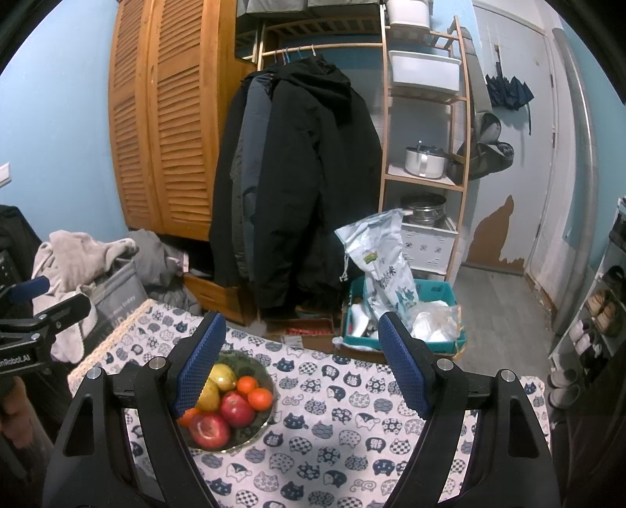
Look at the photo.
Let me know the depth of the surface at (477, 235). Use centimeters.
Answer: 137.1 cm.
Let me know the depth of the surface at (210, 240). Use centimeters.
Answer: 78.8 cm.
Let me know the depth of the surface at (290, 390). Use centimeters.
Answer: 43.2 cm.
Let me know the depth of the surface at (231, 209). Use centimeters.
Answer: 69.9 cm.
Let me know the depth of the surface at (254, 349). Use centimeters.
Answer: 53.0 cm.
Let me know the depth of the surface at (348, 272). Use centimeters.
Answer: 74.2 cm.
